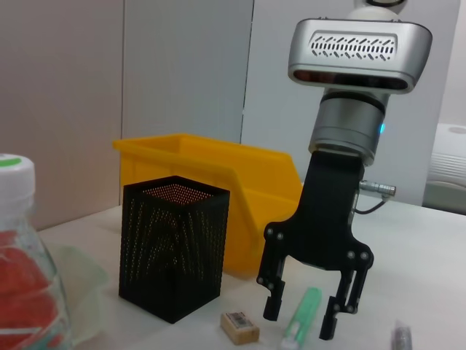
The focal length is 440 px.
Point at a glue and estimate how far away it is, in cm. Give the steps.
Position in the image: (306, 307)
Edges: (292, 316), (310, 323)
Size in pixels = sqrt((310 - 292)^2 + (323 - 316)^2) = 19 px
Physical size ≈ 1.7 cm
Depth = focal length * physical size / size in pixels = 440 * 1.7 / 19 = 39.4 cm
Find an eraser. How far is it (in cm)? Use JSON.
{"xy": [240, 325], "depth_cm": 37.5}
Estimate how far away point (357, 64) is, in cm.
30.1
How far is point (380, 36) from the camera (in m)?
0.296
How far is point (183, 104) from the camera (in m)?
0.796
